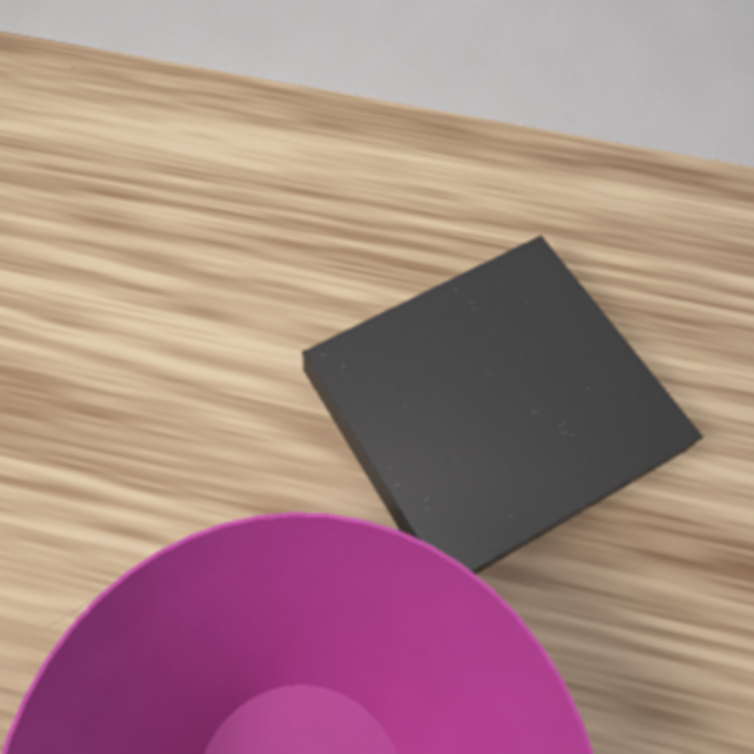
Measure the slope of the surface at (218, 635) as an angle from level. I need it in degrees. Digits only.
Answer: 56
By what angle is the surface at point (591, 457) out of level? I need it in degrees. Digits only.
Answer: 0
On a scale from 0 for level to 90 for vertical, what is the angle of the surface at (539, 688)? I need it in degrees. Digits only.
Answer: 64
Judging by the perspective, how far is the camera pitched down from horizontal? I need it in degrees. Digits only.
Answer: 65
